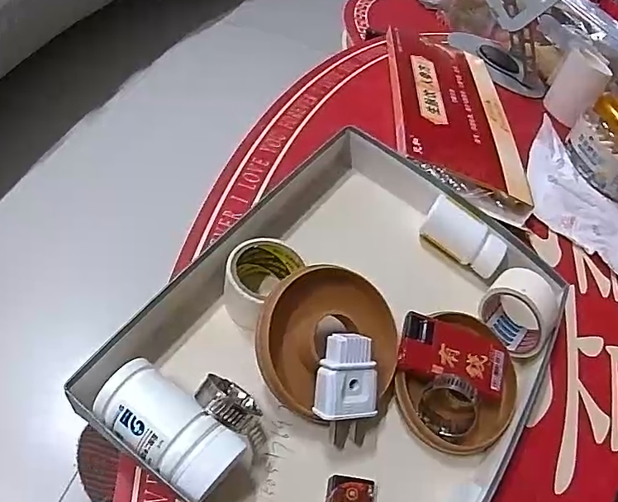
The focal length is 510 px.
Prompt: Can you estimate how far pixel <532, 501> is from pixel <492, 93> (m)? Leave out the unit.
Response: 0.42

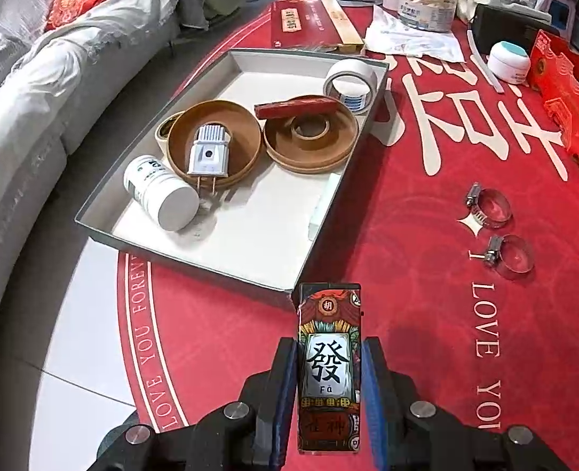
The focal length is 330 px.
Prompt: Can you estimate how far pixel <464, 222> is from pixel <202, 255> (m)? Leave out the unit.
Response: 0.20

